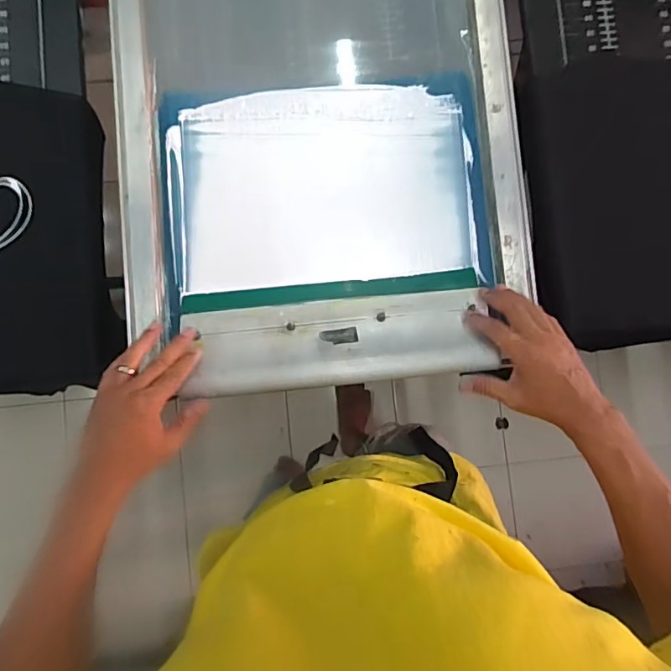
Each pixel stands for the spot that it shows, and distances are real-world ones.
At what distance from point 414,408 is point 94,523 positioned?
3.281 feet

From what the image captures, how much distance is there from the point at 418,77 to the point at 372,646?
60.1 cm

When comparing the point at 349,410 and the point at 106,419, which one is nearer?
the point at 106,419

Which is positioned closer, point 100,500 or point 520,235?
point 100,500

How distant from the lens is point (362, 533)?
1.240 ft

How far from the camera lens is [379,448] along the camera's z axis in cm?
86.7

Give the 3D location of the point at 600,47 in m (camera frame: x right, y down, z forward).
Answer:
(0.335, -0.364, 0.635)

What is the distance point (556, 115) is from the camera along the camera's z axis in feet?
2.083

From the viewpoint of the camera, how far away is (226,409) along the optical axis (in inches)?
52.34

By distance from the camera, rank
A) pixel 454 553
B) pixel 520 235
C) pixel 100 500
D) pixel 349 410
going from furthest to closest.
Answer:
pixel 349 410
pixel 520 235
pixel 100 500
pixel 454 553

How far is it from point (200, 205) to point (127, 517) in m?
0.968

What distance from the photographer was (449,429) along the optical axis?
1.316m

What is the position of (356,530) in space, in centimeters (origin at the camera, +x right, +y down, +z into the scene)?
(1.6, 14.9, 38.4)

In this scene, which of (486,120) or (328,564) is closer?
(328,564)

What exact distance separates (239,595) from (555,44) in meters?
0.701

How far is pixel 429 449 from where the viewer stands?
64.4cm

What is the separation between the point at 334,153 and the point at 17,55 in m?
0.393

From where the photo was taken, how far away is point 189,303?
1.893 ft

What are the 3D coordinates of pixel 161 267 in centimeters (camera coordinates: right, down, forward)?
(-19.9, -7.8, 57.7)

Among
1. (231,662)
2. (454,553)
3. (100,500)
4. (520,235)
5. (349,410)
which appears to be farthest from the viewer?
(349,410)

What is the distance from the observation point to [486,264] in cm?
60.0

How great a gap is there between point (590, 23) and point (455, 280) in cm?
37.8

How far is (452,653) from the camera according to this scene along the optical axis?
0.253 metres
